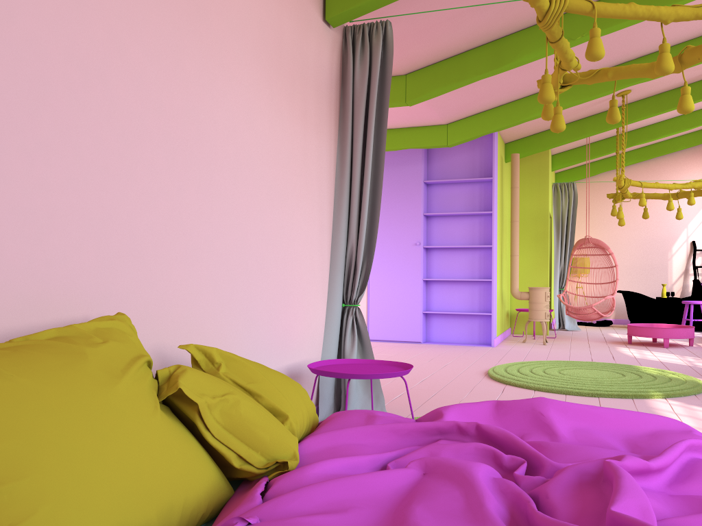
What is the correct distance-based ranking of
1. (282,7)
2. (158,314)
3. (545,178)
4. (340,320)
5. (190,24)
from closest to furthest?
(158,314) → (190,24) → (282,7) → (340,320) → (545,178)

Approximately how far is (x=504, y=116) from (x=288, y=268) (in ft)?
16.4

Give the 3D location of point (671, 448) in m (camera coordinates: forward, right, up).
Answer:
(1.78, 0.94, -0.52)

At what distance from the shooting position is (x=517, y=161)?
9024 millimetres

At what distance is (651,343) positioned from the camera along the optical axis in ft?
29.8

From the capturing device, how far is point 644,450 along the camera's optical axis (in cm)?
210

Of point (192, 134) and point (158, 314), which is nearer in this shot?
point (158, 314)

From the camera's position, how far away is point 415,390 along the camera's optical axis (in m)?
5.12

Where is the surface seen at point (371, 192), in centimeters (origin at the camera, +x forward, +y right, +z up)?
(432, 15, 55)

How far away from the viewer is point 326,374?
3.20 m

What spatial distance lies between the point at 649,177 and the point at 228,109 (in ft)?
39.0

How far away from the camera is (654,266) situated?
12.6m

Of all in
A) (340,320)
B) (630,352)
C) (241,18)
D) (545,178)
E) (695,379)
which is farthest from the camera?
(545,178)

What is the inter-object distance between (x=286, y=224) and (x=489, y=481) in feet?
7.24

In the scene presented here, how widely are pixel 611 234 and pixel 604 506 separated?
493 inches

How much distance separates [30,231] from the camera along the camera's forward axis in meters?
1.89

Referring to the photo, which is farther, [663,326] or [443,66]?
[663,326]

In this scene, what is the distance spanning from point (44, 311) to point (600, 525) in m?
1.71

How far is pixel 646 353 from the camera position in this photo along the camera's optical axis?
7.89 m

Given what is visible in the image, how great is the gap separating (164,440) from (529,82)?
6.54 m

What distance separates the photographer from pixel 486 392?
5.04m

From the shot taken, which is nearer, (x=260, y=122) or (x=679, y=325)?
(x=260, y=122)

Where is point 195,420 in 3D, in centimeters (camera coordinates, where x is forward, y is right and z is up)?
(179, -46, -44)
